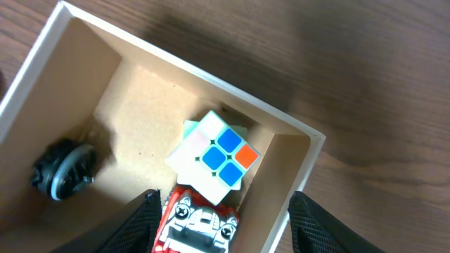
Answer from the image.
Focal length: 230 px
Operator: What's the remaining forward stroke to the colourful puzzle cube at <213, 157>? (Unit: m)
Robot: 0.085 m
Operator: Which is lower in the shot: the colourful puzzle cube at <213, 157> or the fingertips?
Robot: the fingertips
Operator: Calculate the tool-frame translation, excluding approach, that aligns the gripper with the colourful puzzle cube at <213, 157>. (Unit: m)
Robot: left by 0.008 m; down by 0.029 m
